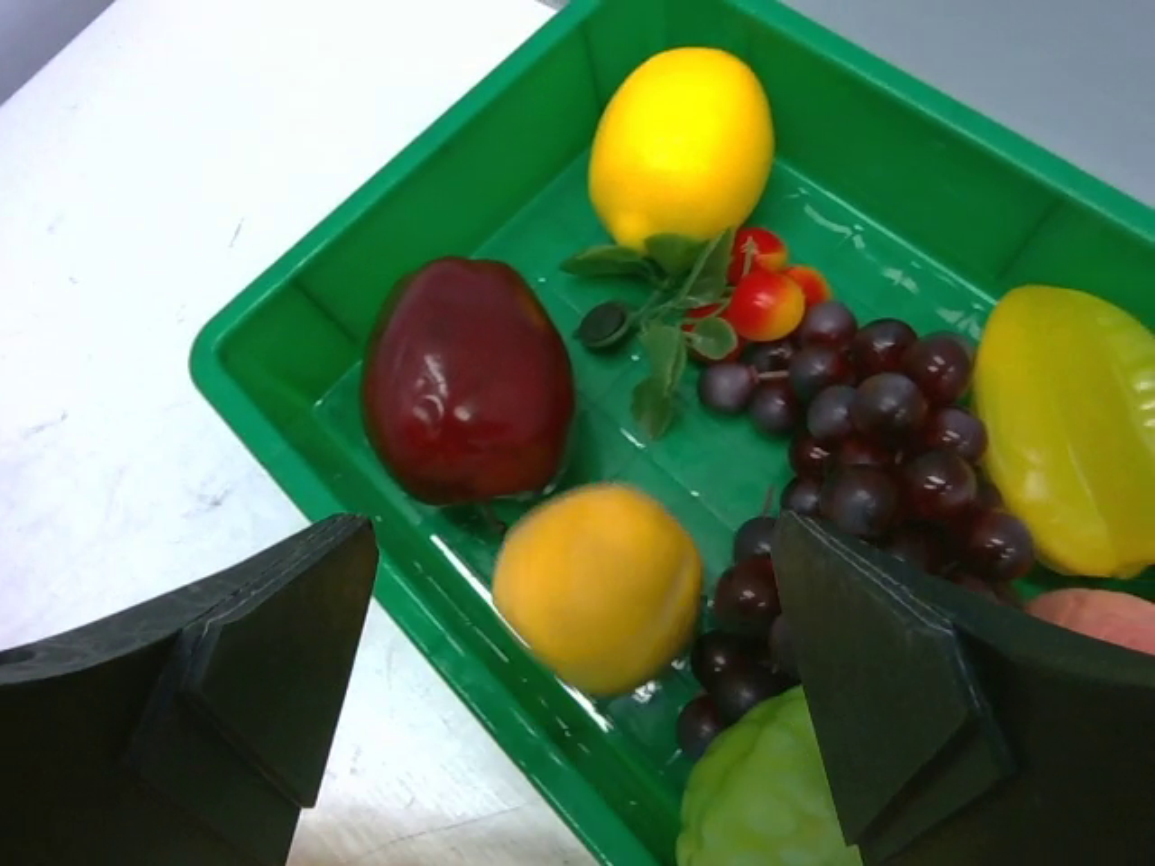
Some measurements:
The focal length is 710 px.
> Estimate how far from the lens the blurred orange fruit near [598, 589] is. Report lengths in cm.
19.8 cm
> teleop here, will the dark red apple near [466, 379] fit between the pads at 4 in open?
yes
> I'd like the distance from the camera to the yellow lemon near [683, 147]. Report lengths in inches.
9.6 in
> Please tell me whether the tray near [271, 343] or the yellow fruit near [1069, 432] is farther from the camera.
the tray
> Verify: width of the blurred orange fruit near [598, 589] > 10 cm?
no
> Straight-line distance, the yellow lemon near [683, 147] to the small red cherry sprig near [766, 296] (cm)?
5.9 cm
